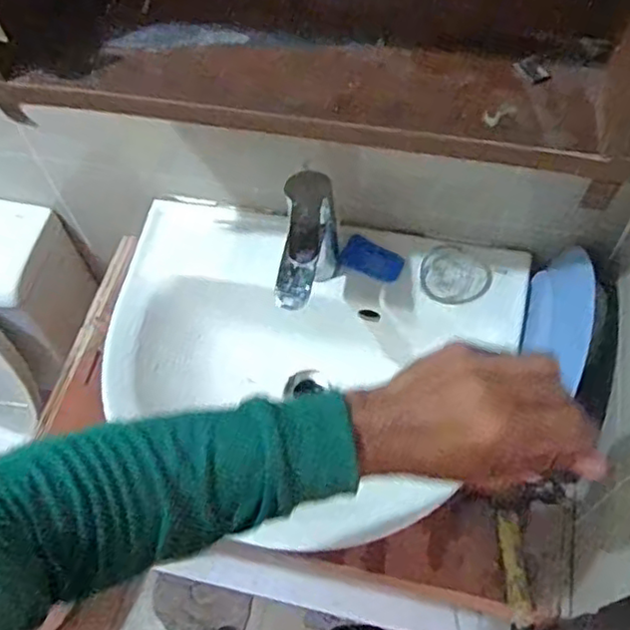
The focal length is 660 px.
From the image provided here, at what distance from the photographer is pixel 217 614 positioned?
1.282 meters

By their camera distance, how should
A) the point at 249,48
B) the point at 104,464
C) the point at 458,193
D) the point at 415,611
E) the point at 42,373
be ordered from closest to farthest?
1. the point at 104,464
2. the point at 249,48
3. the point at 458,193
4. the point at 42,373
5. the point at 415,611

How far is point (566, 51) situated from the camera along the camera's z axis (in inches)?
20.33

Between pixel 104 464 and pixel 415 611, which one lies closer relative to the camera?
pixel 104 464

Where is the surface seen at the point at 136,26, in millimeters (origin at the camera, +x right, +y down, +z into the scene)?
(-156, -252, 578)

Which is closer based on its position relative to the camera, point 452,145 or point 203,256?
point 452,145

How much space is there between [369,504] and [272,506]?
10.92 inches

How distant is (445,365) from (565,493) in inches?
16.04

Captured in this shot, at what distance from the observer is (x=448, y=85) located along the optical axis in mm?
512

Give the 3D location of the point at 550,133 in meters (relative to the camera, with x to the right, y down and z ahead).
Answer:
(0.168, -0.129, 0.470)

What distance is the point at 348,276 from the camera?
799 mm

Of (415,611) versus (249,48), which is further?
(415,611)

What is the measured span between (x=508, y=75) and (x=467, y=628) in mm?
896

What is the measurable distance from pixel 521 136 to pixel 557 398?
20.1cm

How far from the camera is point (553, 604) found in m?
0.670

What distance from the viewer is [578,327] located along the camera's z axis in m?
0.649

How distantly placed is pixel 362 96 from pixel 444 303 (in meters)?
0.319

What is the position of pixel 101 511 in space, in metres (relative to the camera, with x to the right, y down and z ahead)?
(-0.115, 0.106, 0.354)

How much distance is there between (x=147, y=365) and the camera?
80.0 cm

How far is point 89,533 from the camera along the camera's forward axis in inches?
13.82

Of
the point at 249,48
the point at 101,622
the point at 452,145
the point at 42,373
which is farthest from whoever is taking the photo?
the point at 101,622

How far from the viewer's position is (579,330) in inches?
25.43

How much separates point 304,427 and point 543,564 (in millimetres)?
441
